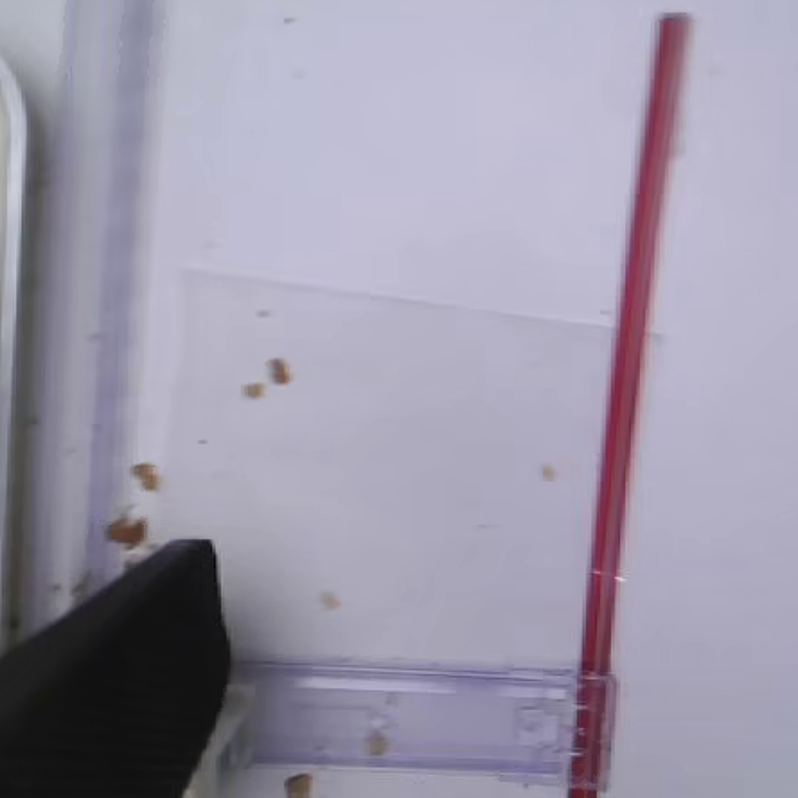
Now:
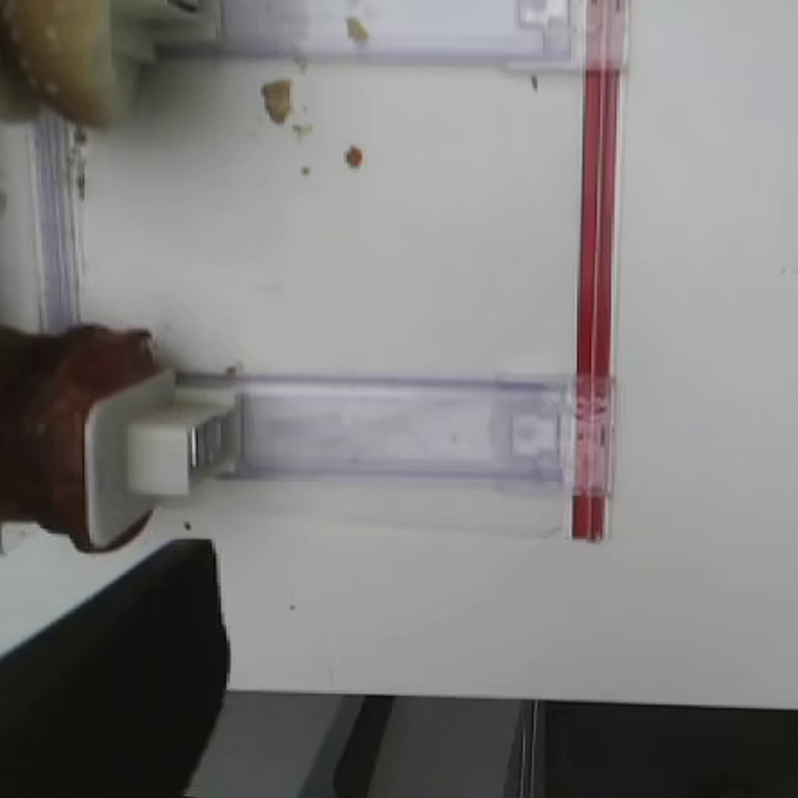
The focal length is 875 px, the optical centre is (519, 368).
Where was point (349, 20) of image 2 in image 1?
[376, 730]
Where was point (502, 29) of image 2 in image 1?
[508, 741]
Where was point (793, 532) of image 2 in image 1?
out of view
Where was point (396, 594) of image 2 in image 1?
out of view
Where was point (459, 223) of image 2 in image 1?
out of view
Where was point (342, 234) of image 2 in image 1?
out of view
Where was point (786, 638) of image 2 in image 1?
out of view
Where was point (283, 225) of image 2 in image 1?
out of view
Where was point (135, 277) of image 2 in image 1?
out of view
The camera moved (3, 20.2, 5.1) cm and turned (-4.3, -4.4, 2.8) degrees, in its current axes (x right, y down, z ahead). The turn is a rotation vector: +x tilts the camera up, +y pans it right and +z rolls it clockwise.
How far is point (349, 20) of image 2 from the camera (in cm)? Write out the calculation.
Match in image 1: (376, 730)
Lens distortion: small
Without the rotation = (376, 730) rotated by (4.3, 4.4, -2.8) degrees = (463, 657)
Disparity in y = 657 − 20 = 637 px
Pixels from centre = 657 − 368 = 289 px
Depth = (focal length × move down − pixels from centre × move ahead) / disparity = (875 × 20.2 − 289 × 5.1) / 637 = (17675 − 1473.9) / 637 = 16201.1 / 637 = 25.4 cm
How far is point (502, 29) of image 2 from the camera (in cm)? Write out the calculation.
Match in image 1: (508, 741)
Lens distortion: small
Without the rotation = (508, 741) rotated by (4.3, 4.4, -2.8) degrees = (591, 665)
Disparity in y = 665 − 29 = 636 px
Pixels from centre = 665 − 368 = 297 px
Depth = (focal length × move down − pixels from centre × move ahead) / disparity = (875 × 20.2 − 297 × 5.1) / 636 = (17675 − 1514.7) / 636 = 16160.3 / 636 = 25.4 cm
